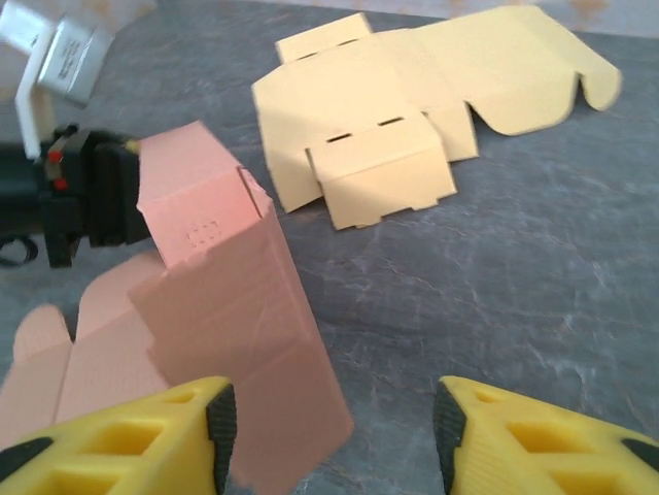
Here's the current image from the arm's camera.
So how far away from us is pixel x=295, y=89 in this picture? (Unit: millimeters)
396

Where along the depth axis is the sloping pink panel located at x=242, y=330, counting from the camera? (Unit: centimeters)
11.7

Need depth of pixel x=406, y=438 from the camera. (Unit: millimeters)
214

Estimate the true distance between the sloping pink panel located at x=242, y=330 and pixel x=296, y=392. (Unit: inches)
1.3

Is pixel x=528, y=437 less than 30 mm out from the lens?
no

